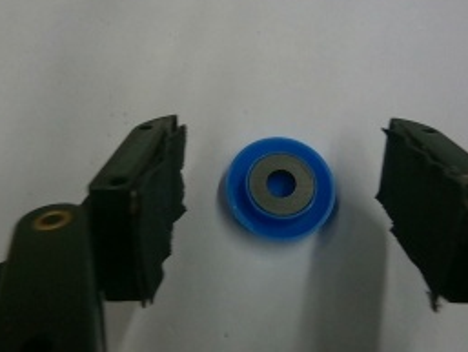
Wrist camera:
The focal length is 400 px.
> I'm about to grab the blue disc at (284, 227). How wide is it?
2.8 cm
